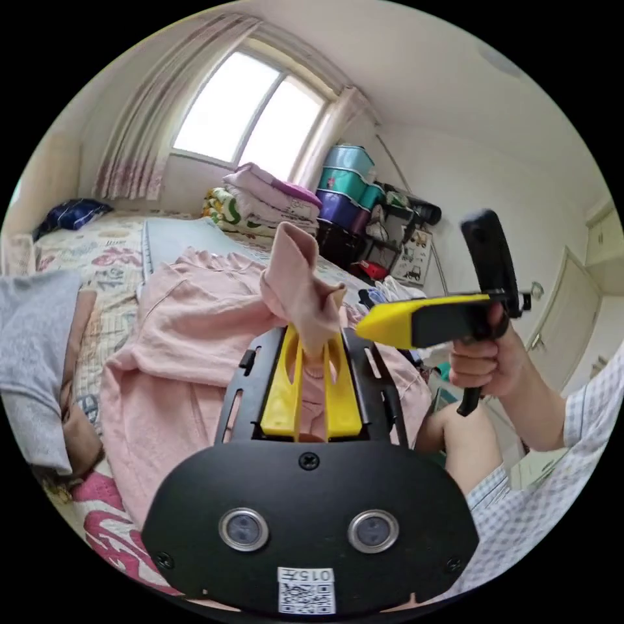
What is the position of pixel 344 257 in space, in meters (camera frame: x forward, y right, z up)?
(2.438, 0.422, 0.855)

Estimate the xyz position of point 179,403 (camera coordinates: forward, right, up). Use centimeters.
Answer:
(19.0, -18.0, -11.4)

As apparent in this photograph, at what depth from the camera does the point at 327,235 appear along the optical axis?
2.07m

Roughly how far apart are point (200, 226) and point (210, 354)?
1.28m

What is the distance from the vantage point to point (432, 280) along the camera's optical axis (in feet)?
7.51

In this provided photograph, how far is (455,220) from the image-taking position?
6.228ft

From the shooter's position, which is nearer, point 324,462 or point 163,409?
point 324,462

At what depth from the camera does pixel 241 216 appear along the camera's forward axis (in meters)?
1.19

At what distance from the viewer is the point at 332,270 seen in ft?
4.70

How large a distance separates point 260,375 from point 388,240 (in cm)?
267.6

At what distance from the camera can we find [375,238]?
2.30m

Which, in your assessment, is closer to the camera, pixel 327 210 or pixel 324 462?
pixel 324 462

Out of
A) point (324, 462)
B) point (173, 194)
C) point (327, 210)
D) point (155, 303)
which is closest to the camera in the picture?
point (324, 462)

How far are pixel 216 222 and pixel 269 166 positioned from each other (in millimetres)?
1430

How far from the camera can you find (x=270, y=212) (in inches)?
52.06

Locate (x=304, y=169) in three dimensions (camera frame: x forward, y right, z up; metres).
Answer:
(1.947, -0.123, 1.964)

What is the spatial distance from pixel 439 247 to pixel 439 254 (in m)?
0.11

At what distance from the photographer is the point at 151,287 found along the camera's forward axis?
0.33m

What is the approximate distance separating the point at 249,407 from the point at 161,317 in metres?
0.34

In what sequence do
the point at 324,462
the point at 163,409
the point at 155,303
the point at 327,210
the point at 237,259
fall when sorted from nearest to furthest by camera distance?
the point at 324,462 → the point at 163,409 → the point at 155,303 → the point at 237,259 → the point at 327,210

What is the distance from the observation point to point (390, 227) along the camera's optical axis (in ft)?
7.58

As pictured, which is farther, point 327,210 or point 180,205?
point 327,210

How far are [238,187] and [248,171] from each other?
0.506 ft
